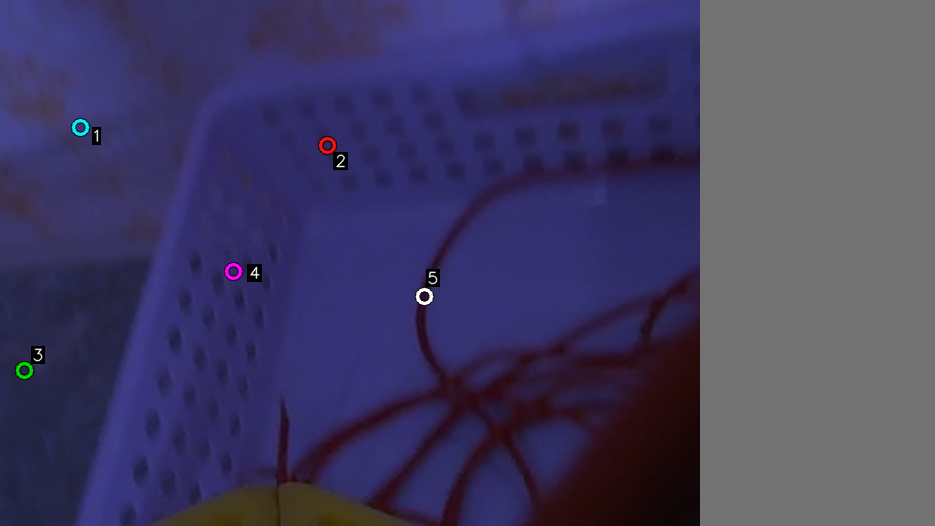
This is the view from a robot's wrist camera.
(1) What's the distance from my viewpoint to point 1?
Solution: about 35.1 centimeters
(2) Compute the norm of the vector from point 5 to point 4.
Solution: about 7.4 centimeters
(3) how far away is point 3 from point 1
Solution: about 12.4 centimeters
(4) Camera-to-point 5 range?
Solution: about 32.0 centimeters
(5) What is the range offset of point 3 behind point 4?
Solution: about 8.2 centimeters
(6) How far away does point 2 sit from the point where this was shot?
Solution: about 31.9 centimeters
